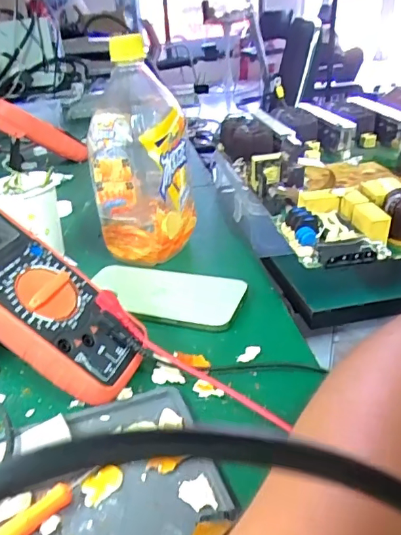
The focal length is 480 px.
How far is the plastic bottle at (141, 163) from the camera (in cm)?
47.3
